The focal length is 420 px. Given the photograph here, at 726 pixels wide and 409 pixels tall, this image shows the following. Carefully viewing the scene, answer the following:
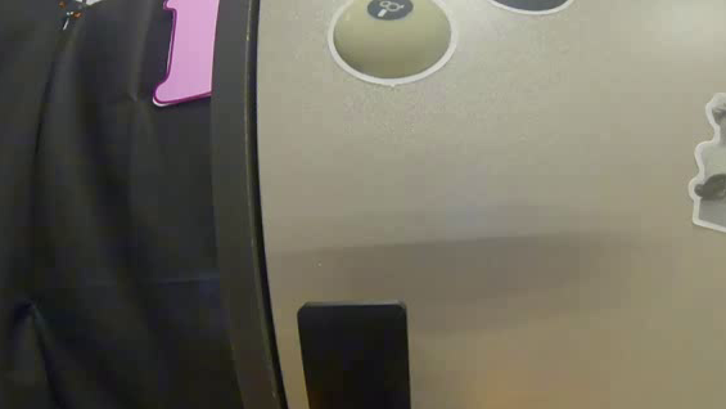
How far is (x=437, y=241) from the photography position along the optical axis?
0.138m

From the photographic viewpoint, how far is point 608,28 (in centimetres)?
12.9

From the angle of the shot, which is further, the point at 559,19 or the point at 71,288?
the point at 71,288

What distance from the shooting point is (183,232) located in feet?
1.628

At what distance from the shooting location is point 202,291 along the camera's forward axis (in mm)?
508

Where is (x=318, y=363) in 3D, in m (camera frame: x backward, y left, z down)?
(-0.135, 0.017, 0.063)

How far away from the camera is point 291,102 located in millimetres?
148

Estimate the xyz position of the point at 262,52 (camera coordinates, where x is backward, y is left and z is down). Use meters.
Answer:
(-0.152, 0.040, -0.070)

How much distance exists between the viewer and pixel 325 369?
13.3cm

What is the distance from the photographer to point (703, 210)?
0.391 feet

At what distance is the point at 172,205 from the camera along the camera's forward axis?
1.612 ft

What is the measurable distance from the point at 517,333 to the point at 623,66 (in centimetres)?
12.4

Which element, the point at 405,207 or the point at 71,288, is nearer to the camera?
the point at 405,207

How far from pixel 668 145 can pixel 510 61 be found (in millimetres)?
70

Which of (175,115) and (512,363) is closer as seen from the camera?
(512,363)

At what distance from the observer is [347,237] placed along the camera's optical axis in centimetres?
14.2

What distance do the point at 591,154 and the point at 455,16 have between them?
0.077 meters

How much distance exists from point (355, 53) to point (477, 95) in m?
0.048

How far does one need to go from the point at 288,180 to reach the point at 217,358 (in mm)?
507

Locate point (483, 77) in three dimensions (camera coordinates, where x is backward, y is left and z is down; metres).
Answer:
(-0.137, -0.042, -0.053)

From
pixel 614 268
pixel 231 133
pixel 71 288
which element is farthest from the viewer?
pixel 71 288

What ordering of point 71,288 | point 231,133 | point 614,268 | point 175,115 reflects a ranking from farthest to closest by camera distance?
1. point 71,288
2. point 175,115
3. point 231,133
4. point 614,268

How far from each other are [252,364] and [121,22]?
571 millimetres
